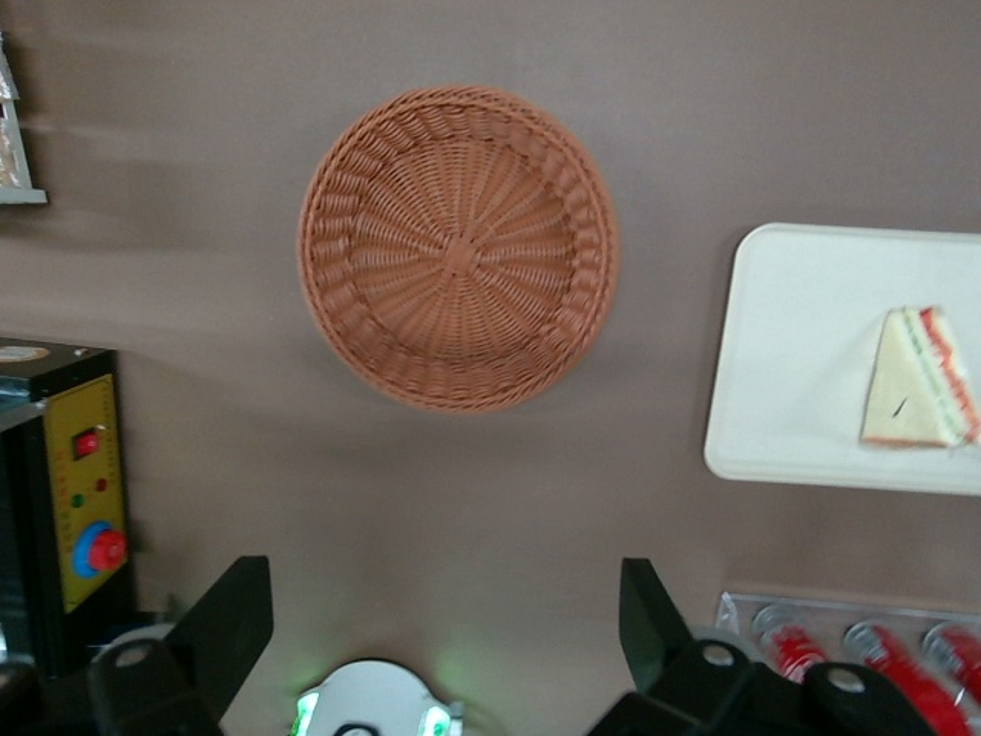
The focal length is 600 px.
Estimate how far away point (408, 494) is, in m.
0.670
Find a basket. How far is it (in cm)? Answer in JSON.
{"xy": [460, 250], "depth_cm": 57.9}
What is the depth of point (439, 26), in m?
0.541
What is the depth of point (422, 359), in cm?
60.9
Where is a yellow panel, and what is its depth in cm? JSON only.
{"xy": [75, 505], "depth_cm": 59.3}
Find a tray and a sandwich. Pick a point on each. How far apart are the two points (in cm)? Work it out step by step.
Tray: at (788, 359), depth ≈ 60.9 cm
Sandwich: at (917, 402), depth ≈ 58.4 cm
Gap across the image ≈ 12.4 cm
Depth gap = 60.9 - 58.4 = 2.5 cm
Distance = √(gap across the image² + depth gap²) = √(12.4² + 2.5²) = 12.6 cm
